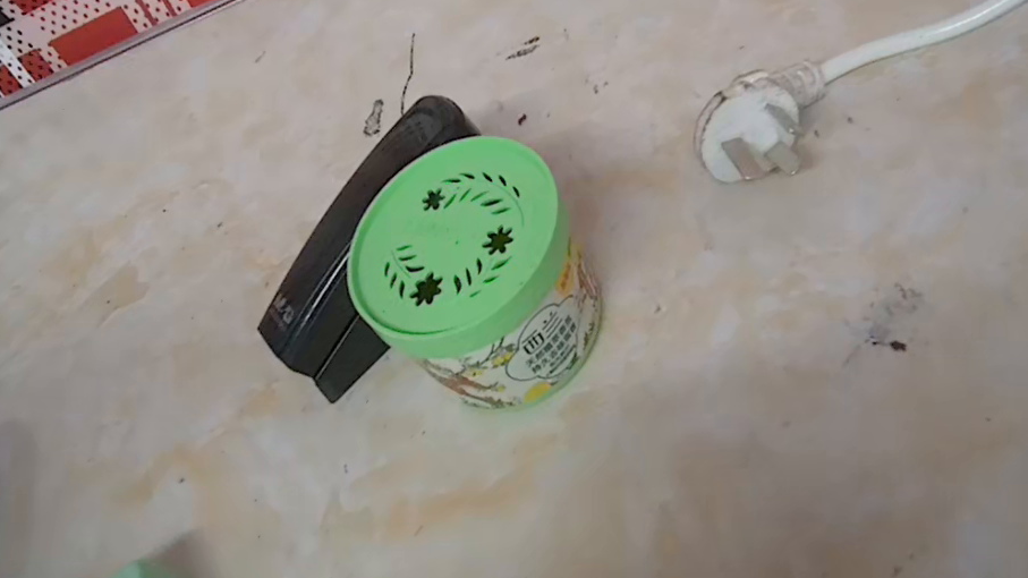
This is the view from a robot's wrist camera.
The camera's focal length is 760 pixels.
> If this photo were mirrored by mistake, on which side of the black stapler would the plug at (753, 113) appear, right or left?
left
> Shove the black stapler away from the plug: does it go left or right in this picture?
left
